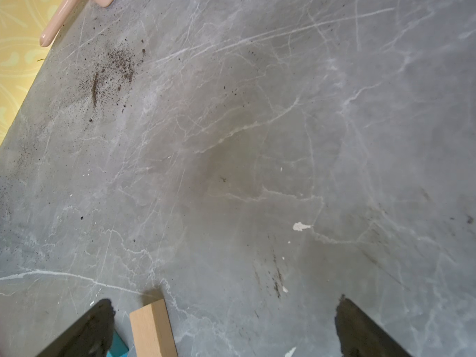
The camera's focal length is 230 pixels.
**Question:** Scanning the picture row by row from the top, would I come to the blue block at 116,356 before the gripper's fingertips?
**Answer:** Nope.

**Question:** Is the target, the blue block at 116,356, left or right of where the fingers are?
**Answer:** The answer is left.

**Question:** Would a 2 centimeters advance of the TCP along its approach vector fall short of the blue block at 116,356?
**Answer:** Yep

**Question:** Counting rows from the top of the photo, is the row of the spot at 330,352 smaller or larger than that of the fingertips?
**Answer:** The row number is larger for the spot at 330,352.

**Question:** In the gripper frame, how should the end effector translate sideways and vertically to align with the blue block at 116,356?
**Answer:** Shift 8.5 centimeters left and 11.6 centimeters down.

